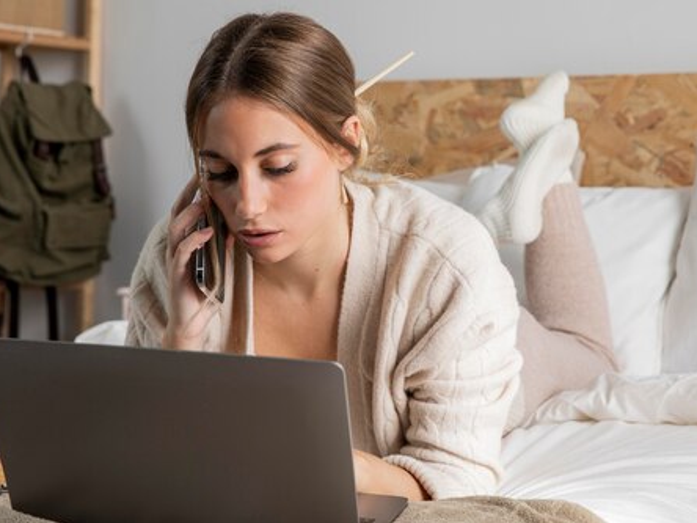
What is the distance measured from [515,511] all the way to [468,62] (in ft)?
6.19

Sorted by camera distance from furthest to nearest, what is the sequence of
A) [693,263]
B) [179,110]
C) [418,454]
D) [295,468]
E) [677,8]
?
1. [179,110]
2. [677,8]
3. [693,263]
4. [418,454]
5. [295,468]

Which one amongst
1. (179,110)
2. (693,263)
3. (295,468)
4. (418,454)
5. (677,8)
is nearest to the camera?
(295,468)

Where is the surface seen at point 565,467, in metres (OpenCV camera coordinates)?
(0.27, 0.26, 1.80)

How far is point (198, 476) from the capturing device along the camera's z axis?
114 centimetres

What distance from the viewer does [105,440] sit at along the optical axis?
115 cm

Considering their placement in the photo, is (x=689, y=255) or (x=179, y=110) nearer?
(x=689, y=255)

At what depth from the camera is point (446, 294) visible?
157 cm

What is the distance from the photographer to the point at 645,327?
2.38 metres

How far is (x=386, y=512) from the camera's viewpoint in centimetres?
126

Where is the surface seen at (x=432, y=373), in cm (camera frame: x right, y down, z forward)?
(9, 12, 155)

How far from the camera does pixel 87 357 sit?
112 cm

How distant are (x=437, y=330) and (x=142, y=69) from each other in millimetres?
2275

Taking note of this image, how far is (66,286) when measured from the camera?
3753 mm

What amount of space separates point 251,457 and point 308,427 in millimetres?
58

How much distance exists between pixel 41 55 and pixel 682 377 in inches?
94.3

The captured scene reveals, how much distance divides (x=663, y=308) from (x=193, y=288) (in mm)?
1042

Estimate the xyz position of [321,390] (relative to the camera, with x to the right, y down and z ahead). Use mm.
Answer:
(-20, 95, 1067)

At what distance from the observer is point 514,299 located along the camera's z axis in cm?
165

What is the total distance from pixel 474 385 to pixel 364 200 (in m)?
0.27

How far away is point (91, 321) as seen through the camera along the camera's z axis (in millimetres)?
3816

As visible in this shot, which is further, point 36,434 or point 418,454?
point 418,454
